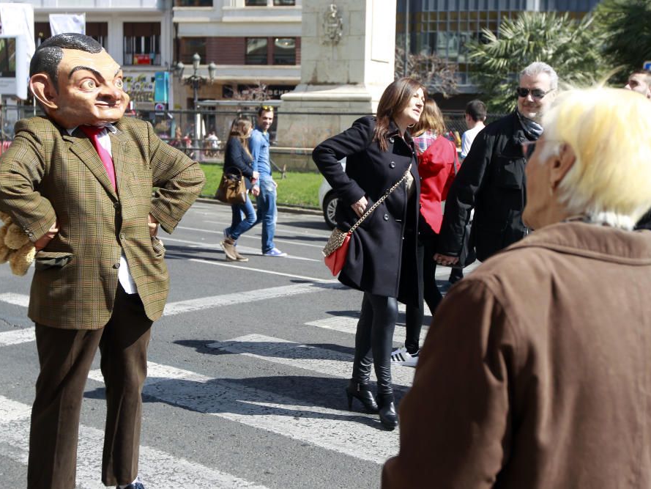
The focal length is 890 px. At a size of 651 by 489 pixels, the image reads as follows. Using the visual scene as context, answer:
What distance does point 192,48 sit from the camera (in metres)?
56.0

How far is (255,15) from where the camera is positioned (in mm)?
54365

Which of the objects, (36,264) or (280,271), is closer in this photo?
(36,264)

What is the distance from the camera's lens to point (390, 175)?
15.6 feet

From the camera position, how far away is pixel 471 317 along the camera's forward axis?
1535mm

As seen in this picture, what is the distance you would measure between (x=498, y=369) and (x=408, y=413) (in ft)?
0.65

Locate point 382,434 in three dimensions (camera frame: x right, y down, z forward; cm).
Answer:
(30, 100, 468)

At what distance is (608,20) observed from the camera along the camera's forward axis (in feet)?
55.4

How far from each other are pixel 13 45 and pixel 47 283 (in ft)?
87.7

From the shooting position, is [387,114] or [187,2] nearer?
[387,114]

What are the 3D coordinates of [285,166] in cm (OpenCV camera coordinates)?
(-101, -195, 2232)

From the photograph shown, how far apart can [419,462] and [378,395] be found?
3309 mm

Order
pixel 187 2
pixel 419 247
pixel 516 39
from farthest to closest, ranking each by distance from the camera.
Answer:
pixel 187 2
pixel 516 39
pixel 419 247

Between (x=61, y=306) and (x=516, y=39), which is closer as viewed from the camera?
(x=61, y=306)

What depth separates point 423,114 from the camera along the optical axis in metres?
5.27

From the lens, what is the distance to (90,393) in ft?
17.1

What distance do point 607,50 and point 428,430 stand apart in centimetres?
1648

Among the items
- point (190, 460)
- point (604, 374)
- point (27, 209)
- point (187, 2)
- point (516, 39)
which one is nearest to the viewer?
point (604, 374)

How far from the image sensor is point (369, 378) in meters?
5.10

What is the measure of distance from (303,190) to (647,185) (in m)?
17.9

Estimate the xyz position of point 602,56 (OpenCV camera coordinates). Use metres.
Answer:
(5.38, -3.64, 17.32)

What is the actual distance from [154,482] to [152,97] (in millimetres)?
52409

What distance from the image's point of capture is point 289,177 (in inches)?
852
